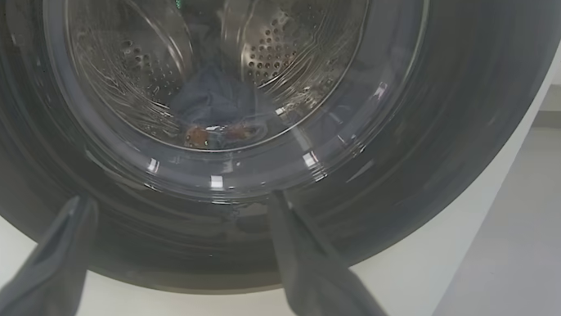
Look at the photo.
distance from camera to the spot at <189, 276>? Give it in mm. 400
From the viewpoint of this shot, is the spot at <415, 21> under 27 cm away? No.
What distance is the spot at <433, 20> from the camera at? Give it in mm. 361
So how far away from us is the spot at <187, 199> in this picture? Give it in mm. 382
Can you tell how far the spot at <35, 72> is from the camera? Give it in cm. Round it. 29
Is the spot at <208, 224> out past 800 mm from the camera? No.
